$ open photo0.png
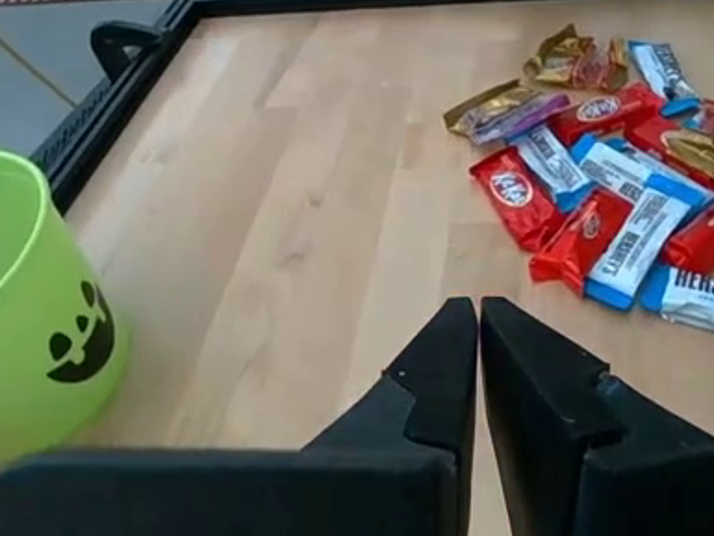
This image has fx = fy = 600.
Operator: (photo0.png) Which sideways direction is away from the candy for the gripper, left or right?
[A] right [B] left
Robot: B
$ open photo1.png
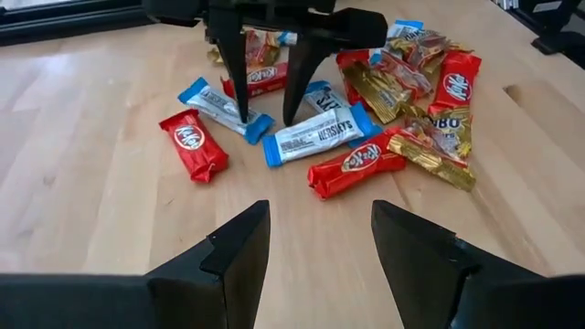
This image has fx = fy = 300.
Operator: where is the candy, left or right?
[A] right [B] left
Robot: B
